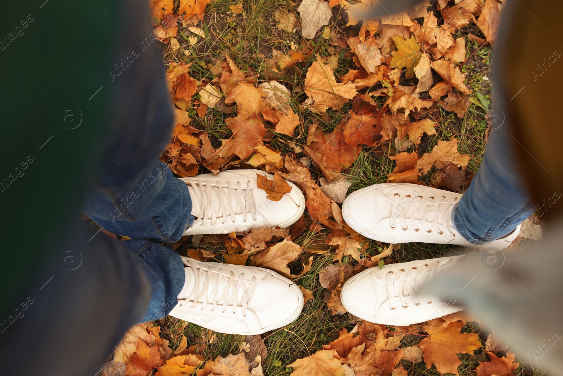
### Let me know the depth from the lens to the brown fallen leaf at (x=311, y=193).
around 604 mm

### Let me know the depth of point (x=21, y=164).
around 226 mm

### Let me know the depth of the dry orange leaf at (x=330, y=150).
around 606 mm

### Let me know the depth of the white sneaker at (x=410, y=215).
around 579 mm

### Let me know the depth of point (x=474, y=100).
around 623 mm

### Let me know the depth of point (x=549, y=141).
around 250 mm

